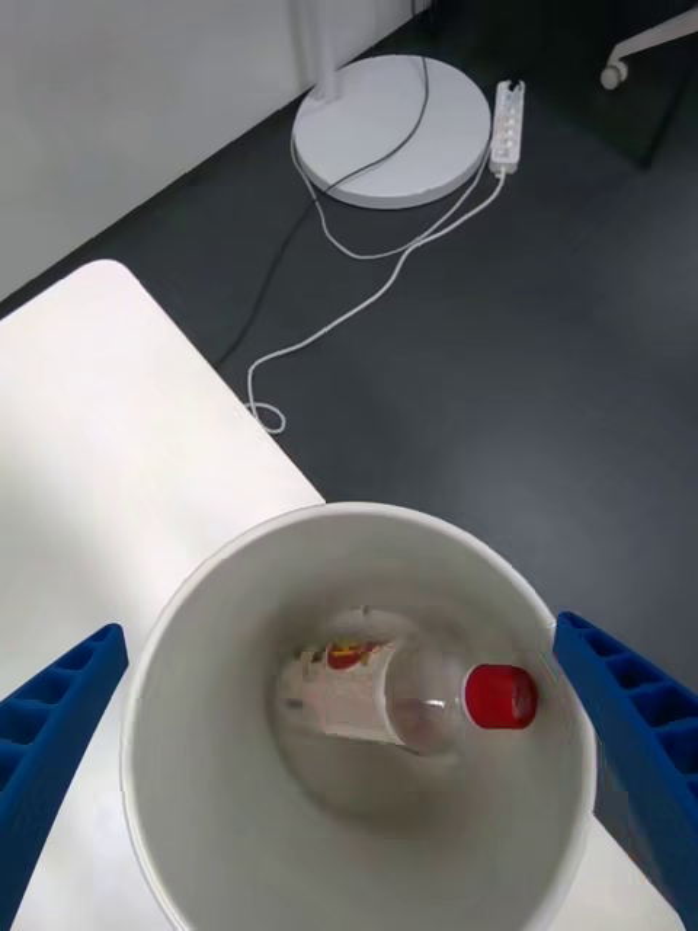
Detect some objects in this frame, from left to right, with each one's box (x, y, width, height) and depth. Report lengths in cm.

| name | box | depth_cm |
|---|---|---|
| white bucket | [122, 503, 474, 428] | 29.5 |
| white round lamp base | [292, 55, 198, 154] | 171.5 |
| white power strip | [489, 81, 36, 94] | 159.9 |
| white chair caster | [601, 60, 27, 30] | 168.3 |

